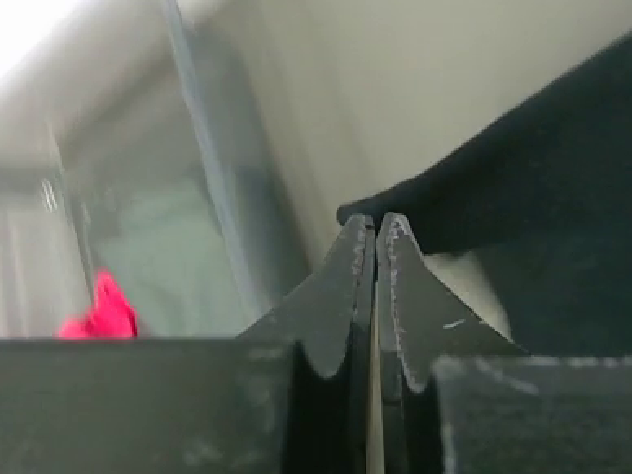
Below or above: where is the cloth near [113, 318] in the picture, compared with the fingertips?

Below

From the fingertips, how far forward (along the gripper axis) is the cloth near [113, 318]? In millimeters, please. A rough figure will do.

117mm

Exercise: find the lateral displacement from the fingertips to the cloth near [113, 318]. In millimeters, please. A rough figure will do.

Left 189mm

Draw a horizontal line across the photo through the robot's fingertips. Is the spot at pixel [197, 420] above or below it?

Below

